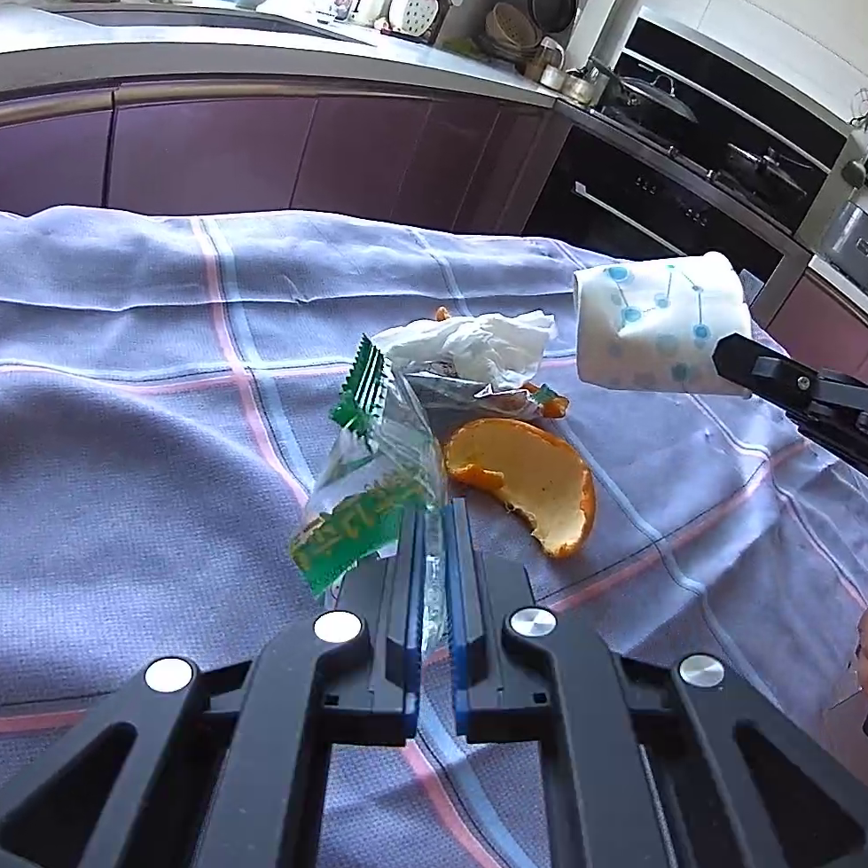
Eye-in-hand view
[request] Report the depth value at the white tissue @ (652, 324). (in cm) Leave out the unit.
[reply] 21.7
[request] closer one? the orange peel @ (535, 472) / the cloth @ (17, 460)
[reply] cloth
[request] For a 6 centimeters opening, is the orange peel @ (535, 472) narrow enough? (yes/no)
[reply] yes
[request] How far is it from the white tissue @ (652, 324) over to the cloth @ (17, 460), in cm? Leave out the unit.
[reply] 26.4
